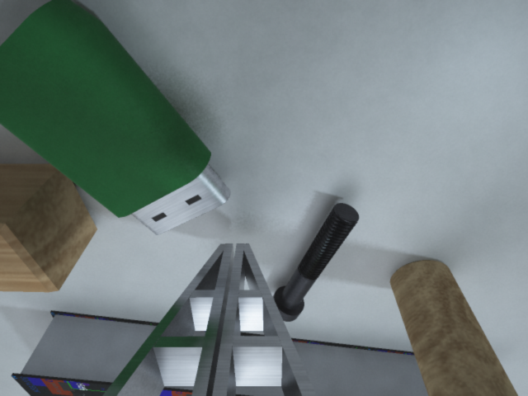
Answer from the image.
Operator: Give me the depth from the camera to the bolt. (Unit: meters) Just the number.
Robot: 0.094
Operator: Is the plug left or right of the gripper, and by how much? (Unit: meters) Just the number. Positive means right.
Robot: -0.024
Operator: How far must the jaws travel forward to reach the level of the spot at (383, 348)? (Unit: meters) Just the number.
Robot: 0.025
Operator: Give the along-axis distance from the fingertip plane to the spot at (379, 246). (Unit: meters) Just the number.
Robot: 0.010
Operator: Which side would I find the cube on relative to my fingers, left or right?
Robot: left
